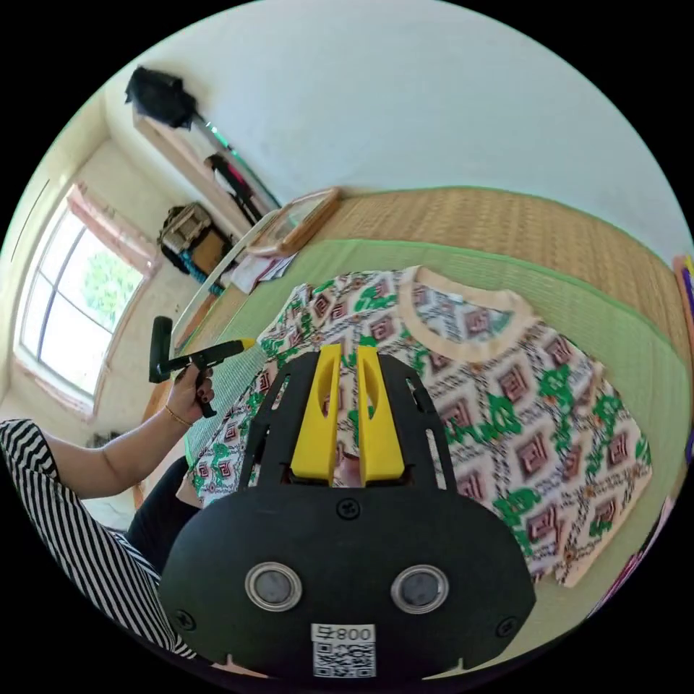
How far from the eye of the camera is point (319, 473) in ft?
0.19

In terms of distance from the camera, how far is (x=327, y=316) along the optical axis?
0.37 m

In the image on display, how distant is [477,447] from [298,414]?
20.2 cm

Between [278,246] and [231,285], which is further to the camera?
[231,285]

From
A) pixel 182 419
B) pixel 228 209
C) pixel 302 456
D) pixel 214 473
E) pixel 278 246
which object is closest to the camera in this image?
pixel 302 456

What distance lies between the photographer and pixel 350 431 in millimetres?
254

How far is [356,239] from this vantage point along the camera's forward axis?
17.90 inches

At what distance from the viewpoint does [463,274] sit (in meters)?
0.28

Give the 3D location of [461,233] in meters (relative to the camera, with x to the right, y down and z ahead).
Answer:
(0.214, -0.228, 0.313)

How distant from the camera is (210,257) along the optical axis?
1742 mm

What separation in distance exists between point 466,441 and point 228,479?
404 millimetres

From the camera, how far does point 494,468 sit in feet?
0.52

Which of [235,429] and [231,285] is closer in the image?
[235,429]

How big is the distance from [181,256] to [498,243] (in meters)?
2.55

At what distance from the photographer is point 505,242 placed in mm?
260

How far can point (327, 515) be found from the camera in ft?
0.14

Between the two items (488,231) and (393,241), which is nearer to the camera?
(488,231)

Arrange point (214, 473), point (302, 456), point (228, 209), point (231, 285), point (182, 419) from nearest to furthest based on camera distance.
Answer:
1. point (302, 456)
2. point (182, 419)
3. point (214, 473)
4. point (231, 285)
5. point (228, 209)

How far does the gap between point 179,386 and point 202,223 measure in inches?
82.28

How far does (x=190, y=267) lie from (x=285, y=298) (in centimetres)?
214.8

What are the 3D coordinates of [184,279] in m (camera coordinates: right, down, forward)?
(-2.163, -0.973, 2.035)

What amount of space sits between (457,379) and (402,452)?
19.1 centimetres

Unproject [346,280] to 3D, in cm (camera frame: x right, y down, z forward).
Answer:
(-0.6, -14.7, 39.0)
